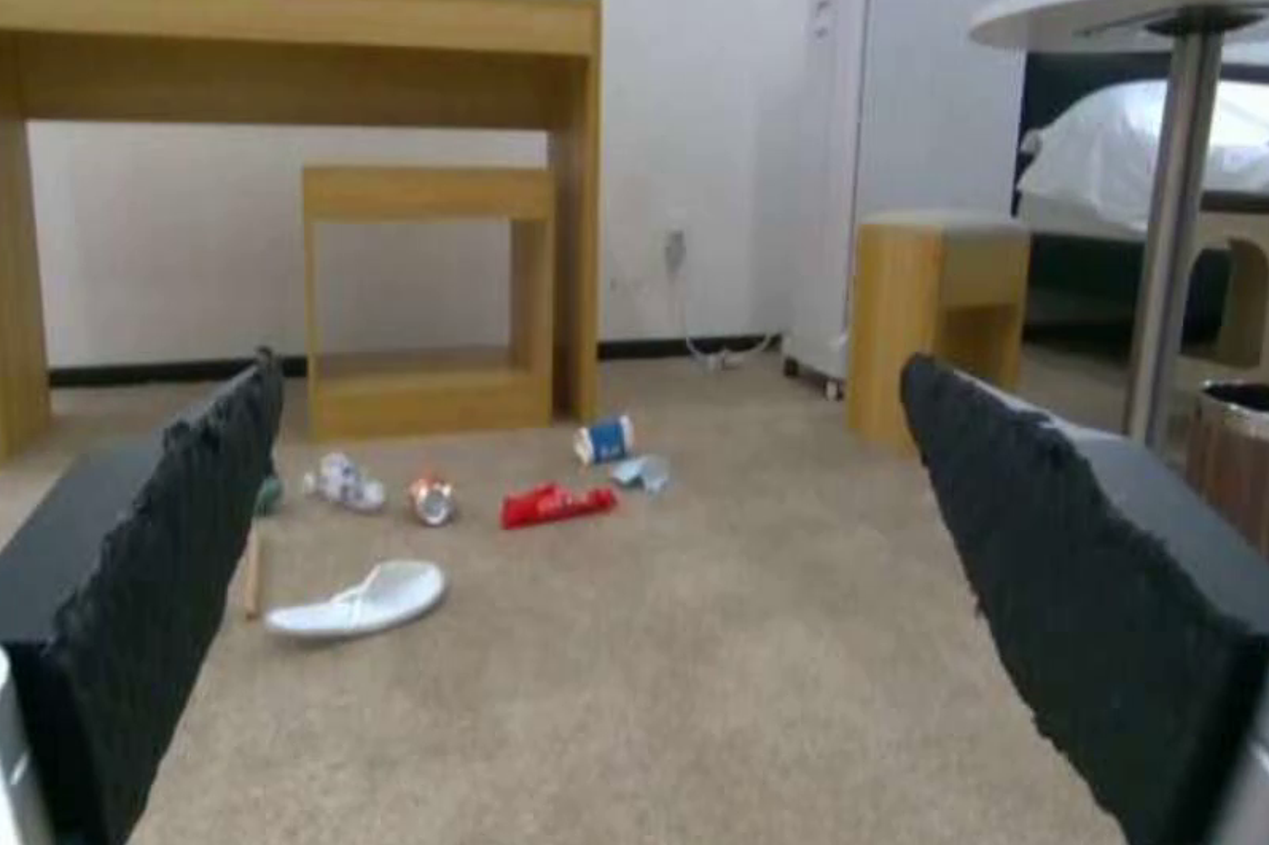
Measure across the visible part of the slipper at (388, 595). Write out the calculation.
Physical span ≈ 22.4 cm
Opposite edges: (291, 636), (441, 573)
Span in the image = √((441 - 291)² + (636 - 573)²) = 163 px
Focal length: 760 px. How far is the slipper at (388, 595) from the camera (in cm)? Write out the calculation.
Distance from the camera = focal length · physical span / span in the image = 760 · 22.4 / 163 = 104.4 cm
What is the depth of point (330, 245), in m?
2.25
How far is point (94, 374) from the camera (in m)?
2.14
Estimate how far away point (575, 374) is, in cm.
188.1
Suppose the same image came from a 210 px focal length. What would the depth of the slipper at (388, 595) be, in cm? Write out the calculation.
Distance from the camera = focal length · physical span / span in the image = 210 · 22.4 / 163 = 28.9 cm
